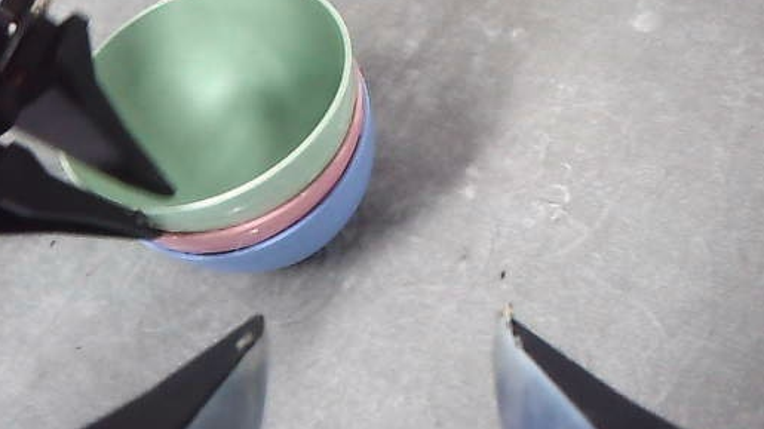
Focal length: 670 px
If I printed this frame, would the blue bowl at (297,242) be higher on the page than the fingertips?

Yes.

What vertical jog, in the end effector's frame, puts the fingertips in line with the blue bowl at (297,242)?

Move 2.6 in down.

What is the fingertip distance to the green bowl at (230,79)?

Estimated at 11.5 in.

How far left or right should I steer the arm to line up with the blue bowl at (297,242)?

From here, 1.6 in to the left.

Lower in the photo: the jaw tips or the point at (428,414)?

In the photo, the point at (428,414) appears lower than the jaw tips.

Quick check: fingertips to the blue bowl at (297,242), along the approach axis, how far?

7.3 in forward.

